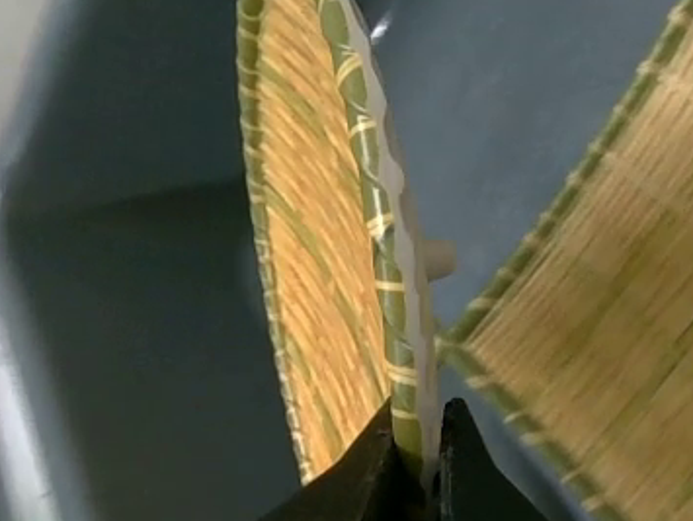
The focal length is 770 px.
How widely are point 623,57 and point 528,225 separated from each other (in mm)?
75

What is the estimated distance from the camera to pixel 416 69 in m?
0.382

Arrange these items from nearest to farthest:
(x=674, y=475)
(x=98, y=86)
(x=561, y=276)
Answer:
(x=674, y=475) < (x=561, y=276) < (x=98, y=86)

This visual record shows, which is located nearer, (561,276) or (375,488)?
(375,488)

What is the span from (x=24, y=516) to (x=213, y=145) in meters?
0.464

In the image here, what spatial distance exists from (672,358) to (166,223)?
0.263 m

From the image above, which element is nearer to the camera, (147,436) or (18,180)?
(147,436)

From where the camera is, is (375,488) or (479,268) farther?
(479,268)

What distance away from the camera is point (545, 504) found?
0.900 feet

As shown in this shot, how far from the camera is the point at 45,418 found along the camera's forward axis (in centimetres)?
32.4

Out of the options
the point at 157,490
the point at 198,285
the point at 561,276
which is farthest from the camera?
the point at 198,285

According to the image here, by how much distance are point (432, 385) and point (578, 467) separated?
173mm

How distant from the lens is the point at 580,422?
265 mm

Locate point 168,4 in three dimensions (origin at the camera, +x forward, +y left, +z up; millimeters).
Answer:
(349, 75, 109)

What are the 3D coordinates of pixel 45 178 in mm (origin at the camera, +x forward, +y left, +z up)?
(374, 135, 37)

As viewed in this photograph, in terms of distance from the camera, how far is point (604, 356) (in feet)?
0.860

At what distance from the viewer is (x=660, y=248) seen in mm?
253

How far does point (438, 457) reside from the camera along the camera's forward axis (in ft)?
0.360

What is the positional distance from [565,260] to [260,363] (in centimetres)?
18.3

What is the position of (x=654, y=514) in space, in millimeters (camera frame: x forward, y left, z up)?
(237, -101, -84)

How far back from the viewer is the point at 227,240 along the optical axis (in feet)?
1.394

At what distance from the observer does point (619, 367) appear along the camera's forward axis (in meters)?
0.256

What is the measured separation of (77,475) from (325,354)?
0.144 m
